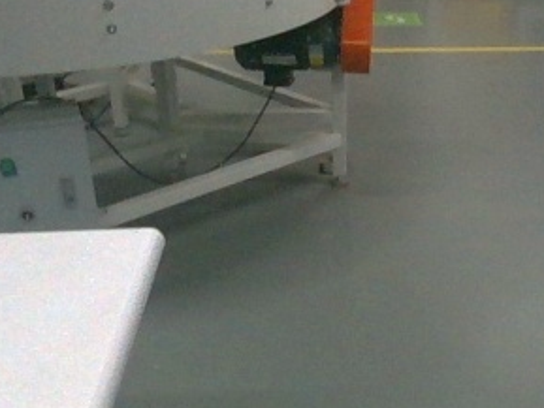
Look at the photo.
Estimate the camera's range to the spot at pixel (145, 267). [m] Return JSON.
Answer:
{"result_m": 0.623}
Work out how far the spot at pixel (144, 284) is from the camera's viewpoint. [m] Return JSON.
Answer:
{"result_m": 0.606}
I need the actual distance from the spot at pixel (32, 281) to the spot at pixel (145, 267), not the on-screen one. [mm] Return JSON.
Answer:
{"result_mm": 85}
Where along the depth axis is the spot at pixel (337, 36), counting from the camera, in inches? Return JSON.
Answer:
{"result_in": 82.9}
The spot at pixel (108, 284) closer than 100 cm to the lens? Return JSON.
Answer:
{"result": true}
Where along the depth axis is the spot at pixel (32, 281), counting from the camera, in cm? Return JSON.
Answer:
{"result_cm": 61.2}
